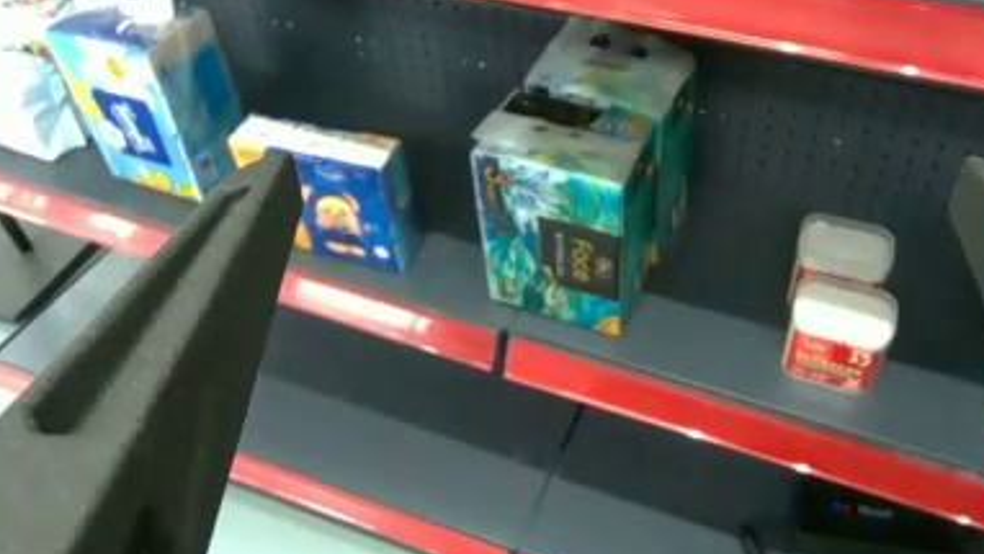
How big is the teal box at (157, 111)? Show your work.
True size ≈ 18.5 cm
Endpoints: (124, 14), (187, 197)
Size in pixels = sqrt((187 - 124)^2 + (197 - 14)^2) = 194 px
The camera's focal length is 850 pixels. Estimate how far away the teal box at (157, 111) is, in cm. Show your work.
Depth = focal length * true size / size in pixels = 850 * 18.5 / 194 = 81.1 cm
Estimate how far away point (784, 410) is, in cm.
70.1
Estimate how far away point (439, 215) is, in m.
0.863
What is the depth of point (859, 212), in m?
0.827
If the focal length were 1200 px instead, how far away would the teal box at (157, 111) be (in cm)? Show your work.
Depth = focal length * true size / size in pixels = 1200 * 18.5 / 194 = 114.4 cm
